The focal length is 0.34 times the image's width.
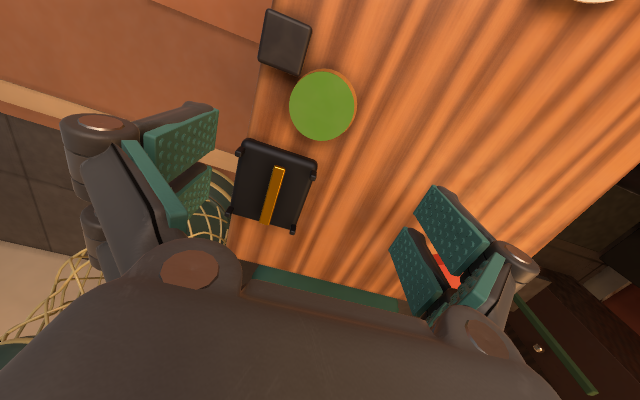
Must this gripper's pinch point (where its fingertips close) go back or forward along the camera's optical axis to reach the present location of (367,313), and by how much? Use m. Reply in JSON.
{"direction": "back", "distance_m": 0.083}

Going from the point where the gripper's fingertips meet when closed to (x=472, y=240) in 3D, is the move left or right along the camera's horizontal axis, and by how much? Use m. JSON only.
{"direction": "right", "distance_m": 0.061}

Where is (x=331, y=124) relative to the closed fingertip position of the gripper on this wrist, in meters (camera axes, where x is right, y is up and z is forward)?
(0.017, 0.098, 0.190)

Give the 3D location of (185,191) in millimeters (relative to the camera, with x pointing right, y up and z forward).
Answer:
(-57, 4, 100)

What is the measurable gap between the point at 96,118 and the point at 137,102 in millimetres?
1358

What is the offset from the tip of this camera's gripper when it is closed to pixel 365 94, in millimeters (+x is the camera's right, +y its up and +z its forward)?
(63, 138, 188)

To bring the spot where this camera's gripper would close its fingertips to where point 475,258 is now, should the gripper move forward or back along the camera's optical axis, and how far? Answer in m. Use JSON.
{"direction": "back", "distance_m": 0.037}

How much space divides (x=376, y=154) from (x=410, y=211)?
0.420 feet

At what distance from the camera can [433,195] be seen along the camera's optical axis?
122mm

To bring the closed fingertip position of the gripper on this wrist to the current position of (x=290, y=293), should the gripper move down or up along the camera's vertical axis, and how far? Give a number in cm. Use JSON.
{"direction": "down", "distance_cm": 2.2}

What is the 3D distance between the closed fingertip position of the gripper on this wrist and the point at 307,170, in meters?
0.233

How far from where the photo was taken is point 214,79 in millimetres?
1032

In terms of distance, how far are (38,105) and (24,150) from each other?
343 millimetres

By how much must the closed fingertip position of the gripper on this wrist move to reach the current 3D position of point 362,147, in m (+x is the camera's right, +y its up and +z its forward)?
(0.066, 0.075, 0.226)

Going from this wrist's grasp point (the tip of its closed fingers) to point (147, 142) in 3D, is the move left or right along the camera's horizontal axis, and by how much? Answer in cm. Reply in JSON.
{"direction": "left", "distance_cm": 5.0}

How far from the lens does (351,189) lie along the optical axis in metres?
0.393

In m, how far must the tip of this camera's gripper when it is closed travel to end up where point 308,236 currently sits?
0.328

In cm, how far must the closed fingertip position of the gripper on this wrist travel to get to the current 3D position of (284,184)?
24.9

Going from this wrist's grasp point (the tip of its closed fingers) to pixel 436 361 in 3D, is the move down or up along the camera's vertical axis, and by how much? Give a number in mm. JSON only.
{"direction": "down", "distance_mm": 30}

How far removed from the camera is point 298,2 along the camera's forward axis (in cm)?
26.8
